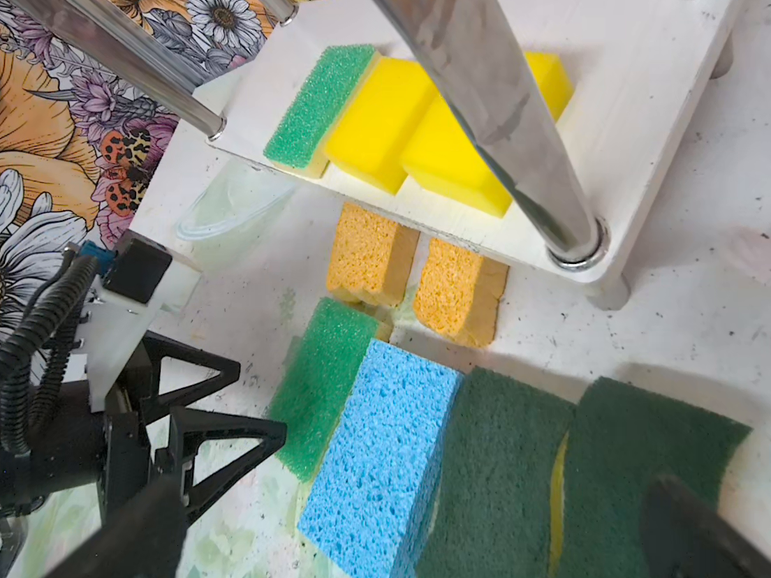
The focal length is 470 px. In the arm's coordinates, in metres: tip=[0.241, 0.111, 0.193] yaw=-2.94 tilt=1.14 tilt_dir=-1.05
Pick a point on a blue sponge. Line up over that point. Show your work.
Blue sponge: pixel (371, 497)
Going straight down, the gripper lands at: (612, 533)
Error right in the image ≈ -0.132 m
Error up in the image ≈ 0.021 m
Image right, in the arm's axes = (cos(yaw), sin(yaw)) = (cos(-2.94), sin(-2.94)) = (-0.980, -0.200)
Image up, in the arm's axes = (-sin(yaw), cos(yaw)) = (0.200, -0.980)
Move = error right × image right + error up × image up = -0.132 × (-0.980, -0.200) + 0.021 × (0.200, -0.980) = (0.134, 0.006) m
Goal = tip + move = (0.241, 0.111) + (0.134, 0.006) = (0.375, 0.117) m
Distance to move = √(0.134² + 0.006²) = 0.134 m
Already lined up (within 0.02 m)? 0.134 ≥ 0.02, so no
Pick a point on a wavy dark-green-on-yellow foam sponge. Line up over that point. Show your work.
Wavy dark-green-on-yellow foam sponge: pixel (483, 561)
Going straight down, the gripper lands at: (612, 533)
Error right in the image ≈ -0.065 m
Error up in the image ≈ -0.010 m
Image right, in the arm's axes = (cos(yaw), sin(yaw)) = (cos(-2.94), sin(-2.94)) = (-0.980, -0.200)
Image up, in the arm's axes = (-sin(yaw), cos(yaw)) = (0.200, -0.980)
Move = error right × image right + error up × image up = -0.065 × (-0.980, -0.200) + (-0.010) × (0.200, -0.980) = (0.062, 0.023) m
Goal = tip + move = (0.241, 0.111) + (0.062, 0.023) = (0.303, 0.134) m
Distance to move = √(0.062² + 0.023²) = 0.066 m
Already lined up (within 0.02 m)? 0.066 ≥ 0.02, so no
